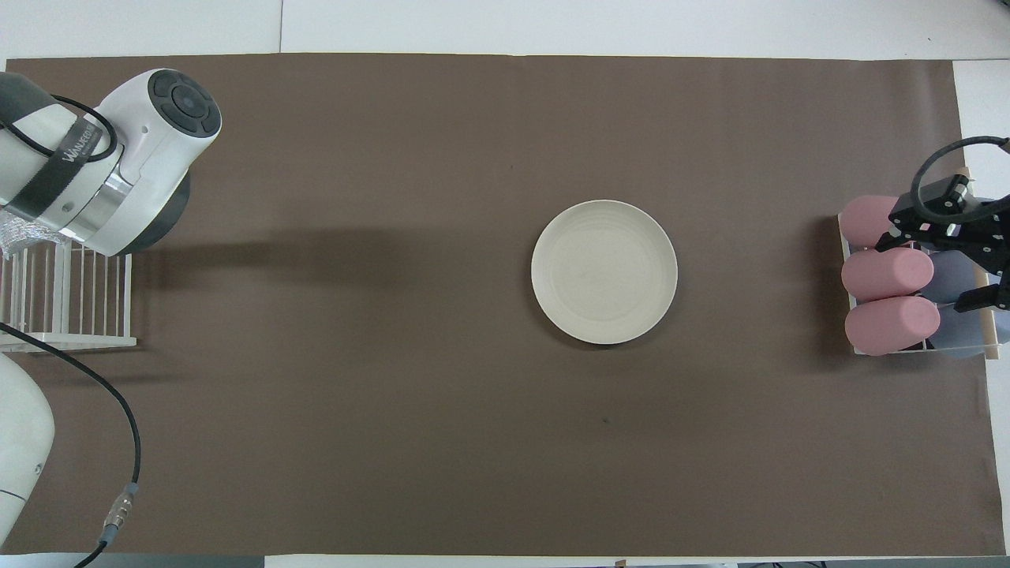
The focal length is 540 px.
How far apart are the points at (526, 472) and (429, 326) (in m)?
0.268
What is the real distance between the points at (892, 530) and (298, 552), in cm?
89.2
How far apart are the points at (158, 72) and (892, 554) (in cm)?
112.1
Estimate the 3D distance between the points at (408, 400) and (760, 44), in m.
0.821
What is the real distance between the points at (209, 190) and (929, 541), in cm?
124.4
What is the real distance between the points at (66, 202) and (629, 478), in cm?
75.9
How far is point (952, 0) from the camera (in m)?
0.912
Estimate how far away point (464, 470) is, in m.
0.825
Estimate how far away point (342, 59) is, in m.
0.892
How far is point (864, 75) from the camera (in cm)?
89.4
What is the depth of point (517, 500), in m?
0.820
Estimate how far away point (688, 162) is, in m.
0.881
